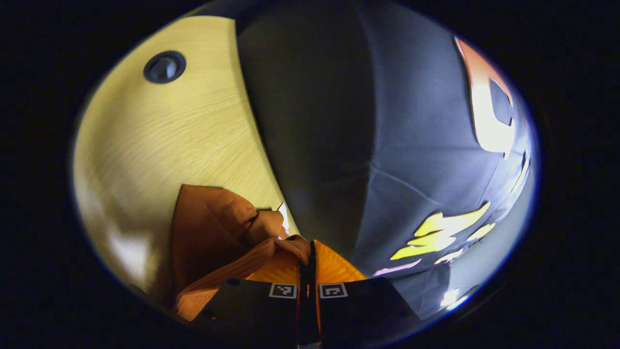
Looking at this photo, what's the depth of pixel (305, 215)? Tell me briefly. The range from the camera to pixel (305, 215) is 35.1 cm.
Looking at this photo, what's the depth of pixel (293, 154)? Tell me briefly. The range from the camera to pixel (293, 154) is 24.2 cm.
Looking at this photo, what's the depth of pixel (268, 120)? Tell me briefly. The range from the camera to pixel (268, 120) is 21.8 cm.
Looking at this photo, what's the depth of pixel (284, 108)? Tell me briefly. The range from the camera to pixel (284, 108) is 19.1 cm.
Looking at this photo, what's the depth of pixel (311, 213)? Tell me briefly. The range from the camera to pixel (311, 213) is 33.1 cm.
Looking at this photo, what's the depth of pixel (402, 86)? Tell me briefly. The range from the camera to pixel (402, 86) is 11.3 cm.
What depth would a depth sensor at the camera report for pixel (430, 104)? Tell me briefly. The scene depth at pixel (430, 104) is 11.6 cm.
